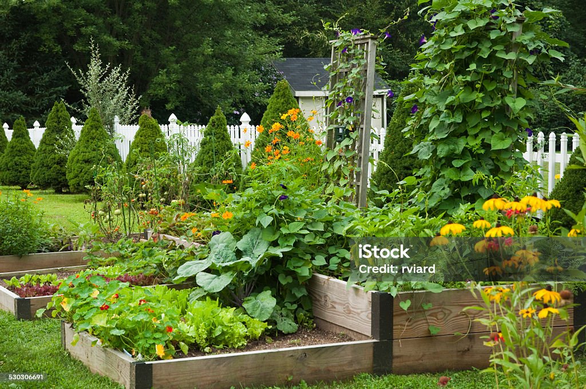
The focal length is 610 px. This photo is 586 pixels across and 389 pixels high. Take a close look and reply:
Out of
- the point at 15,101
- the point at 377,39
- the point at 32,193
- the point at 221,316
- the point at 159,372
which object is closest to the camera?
the point at 159,372

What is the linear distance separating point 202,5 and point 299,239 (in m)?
21.9

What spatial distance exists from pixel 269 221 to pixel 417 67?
1.64 meters

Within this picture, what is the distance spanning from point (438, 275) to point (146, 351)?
1.55 m

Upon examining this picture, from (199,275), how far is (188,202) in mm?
3283

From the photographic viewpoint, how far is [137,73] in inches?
944

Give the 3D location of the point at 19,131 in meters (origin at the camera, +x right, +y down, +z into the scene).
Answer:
(-6.66, -1.54, 14.91)

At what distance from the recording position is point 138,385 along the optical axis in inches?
110

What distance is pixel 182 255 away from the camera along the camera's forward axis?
4.36m

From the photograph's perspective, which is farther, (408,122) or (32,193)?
(32,193)

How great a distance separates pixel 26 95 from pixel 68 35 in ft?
8.86

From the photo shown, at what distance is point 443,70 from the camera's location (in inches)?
160

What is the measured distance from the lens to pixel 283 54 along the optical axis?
30.2 metres

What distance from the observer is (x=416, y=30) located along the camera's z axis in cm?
2791

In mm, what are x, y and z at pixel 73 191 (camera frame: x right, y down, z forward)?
(-4662, -67, 13016)

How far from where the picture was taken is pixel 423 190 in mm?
4266

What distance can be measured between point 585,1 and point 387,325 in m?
25.0

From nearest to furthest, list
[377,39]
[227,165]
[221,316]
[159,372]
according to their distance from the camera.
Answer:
[159,372] → [221,316] → [377,39] → [227,165]

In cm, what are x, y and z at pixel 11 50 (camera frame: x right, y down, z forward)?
(-1031, -528, 2241)

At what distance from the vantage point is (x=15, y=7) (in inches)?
858

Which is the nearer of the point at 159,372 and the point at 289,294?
the point at 159,372

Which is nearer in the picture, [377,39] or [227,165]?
[377,39]

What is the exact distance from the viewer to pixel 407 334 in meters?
3.18
